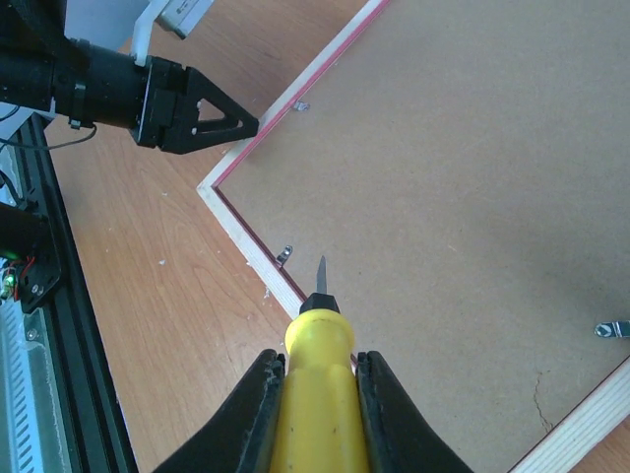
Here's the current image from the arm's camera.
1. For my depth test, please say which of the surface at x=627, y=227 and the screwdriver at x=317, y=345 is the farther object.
The surface at x=627, y=227.
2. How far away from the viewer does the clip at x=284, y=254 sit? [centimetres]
30.5cm.
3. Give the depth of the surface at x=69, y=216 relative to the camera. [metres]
0.493m.
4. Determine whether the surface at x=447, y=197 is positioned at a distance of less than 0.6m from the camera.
Yes.
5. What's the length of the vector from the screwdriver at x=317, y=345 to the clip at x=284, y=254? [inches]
8.4in.
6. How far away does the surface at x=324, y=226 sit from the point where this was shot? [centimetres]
30.8cm.
